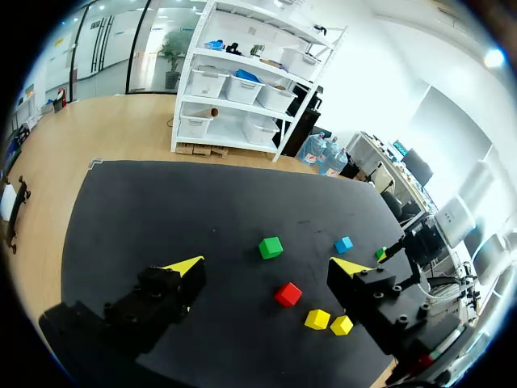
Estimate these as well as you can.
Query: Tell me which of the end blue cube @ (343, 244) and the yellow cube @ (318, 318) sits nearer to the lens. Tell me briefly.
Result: Closer: the yellow cube
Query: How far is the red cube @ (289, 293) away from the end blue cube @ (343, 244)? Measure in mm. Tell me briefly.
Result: ~204 millimeters
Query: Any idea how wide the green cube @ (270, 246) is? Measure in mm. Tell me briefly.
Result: Approximately 40 millimeters.
